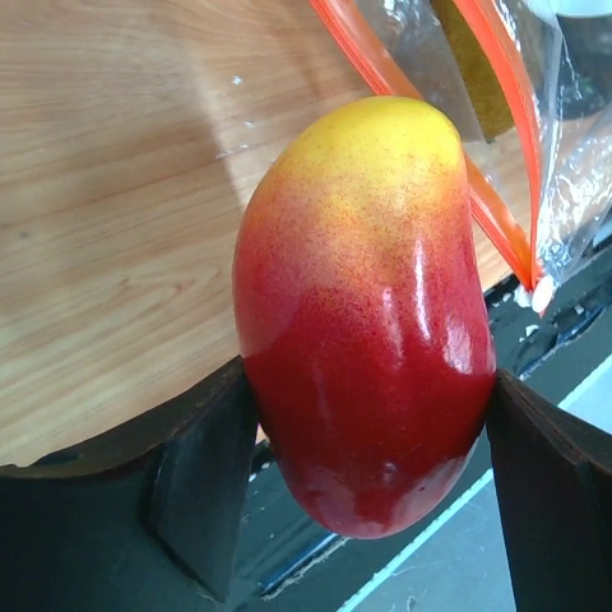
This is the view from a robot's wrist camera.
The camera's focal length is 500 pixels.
What distance separates the red-and-yellow mango-shaped fake food from the camera in centimetres? Reply in plain English. That's 10.1 centimetres.
What's the physical length of the red-and-yellow mango-shaped fake food in centimetres? Reply in plain English. Around 10.2 centimetres, longest side.
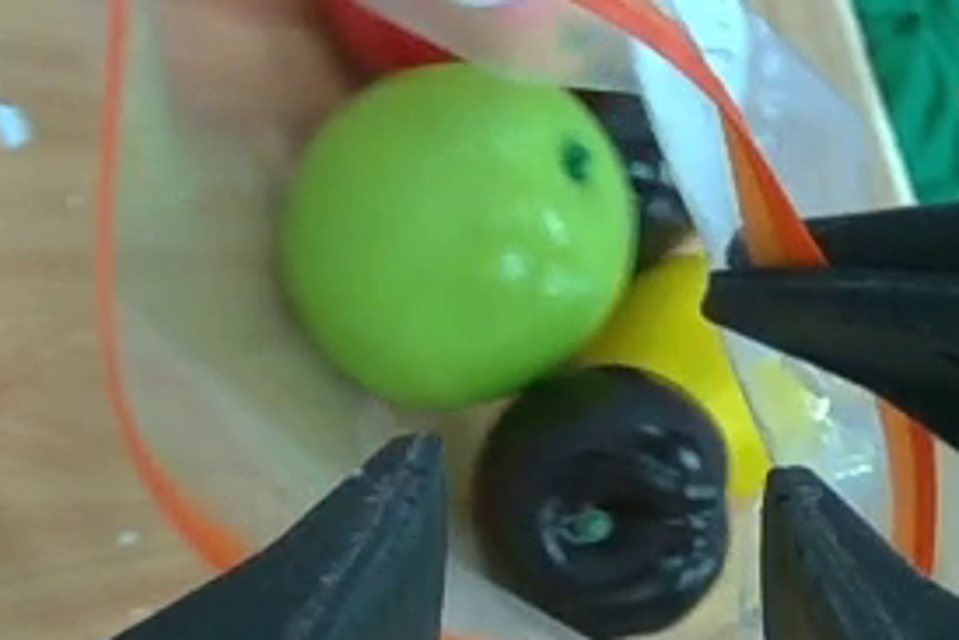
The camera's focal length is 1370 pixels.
What distance separates the light green ball from the camera in centimetres? Reply in plain English. That's 29.3 centimetres.
